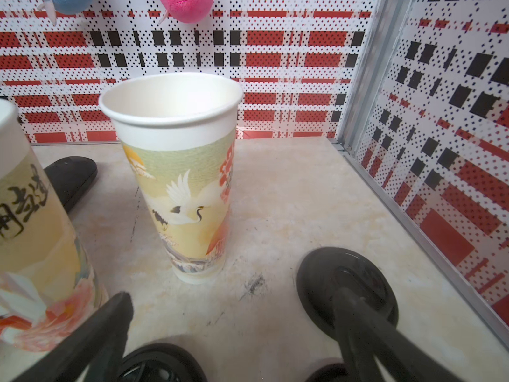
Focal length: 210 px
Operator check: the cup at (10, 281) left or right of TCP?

left

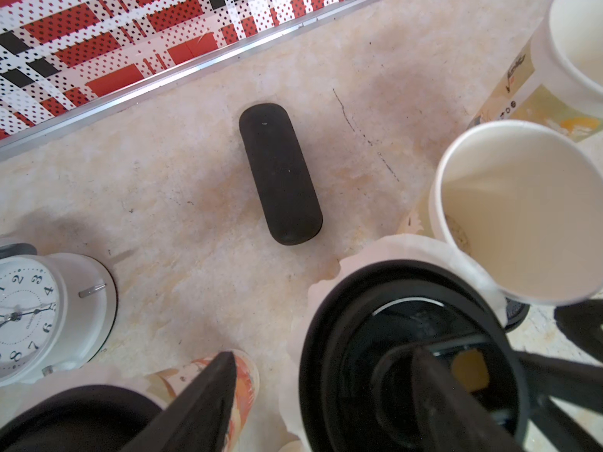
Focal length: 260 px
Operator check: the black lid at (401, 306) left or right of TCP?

right

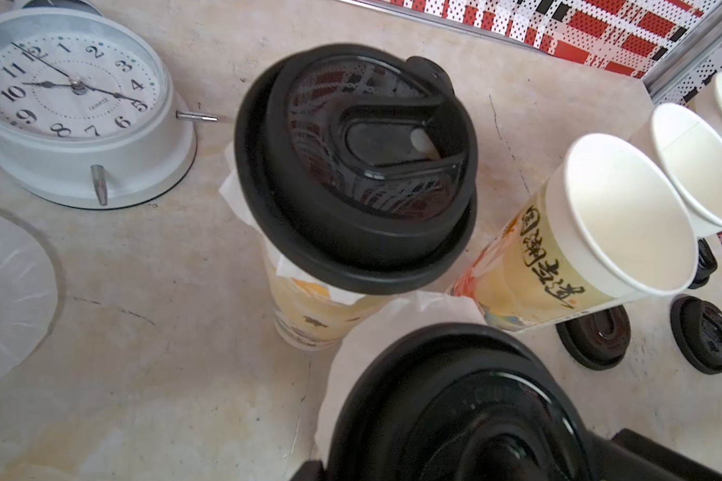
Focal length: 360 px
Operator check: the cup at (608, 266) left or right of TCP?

right

